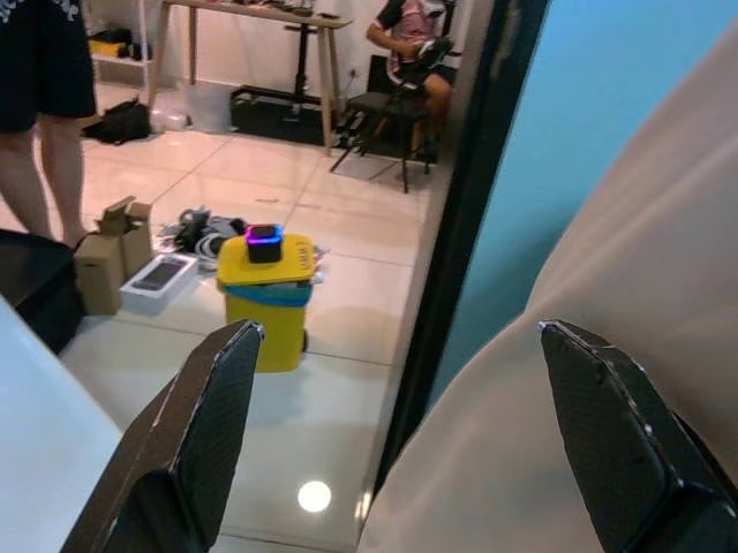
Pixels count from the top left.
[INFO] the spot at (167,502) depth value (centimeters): 6.6
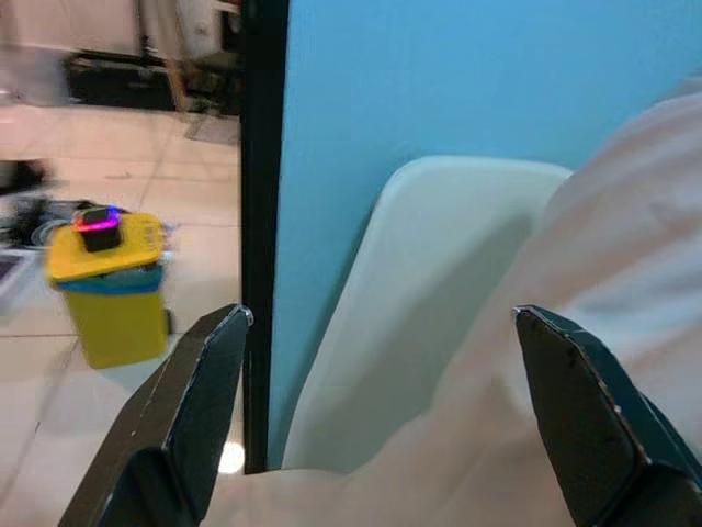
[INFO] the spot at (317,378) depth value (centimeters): 42.3
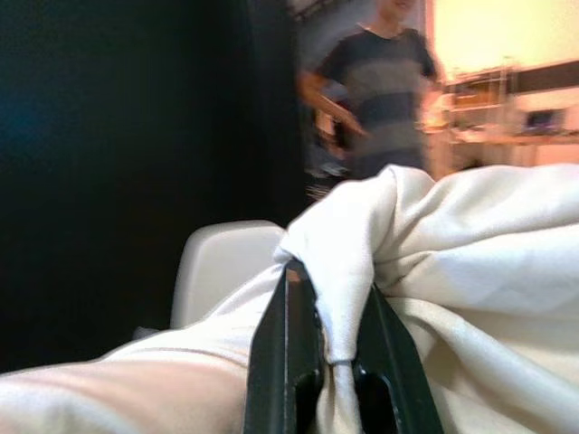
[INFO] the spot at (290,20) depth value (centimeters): 92.0
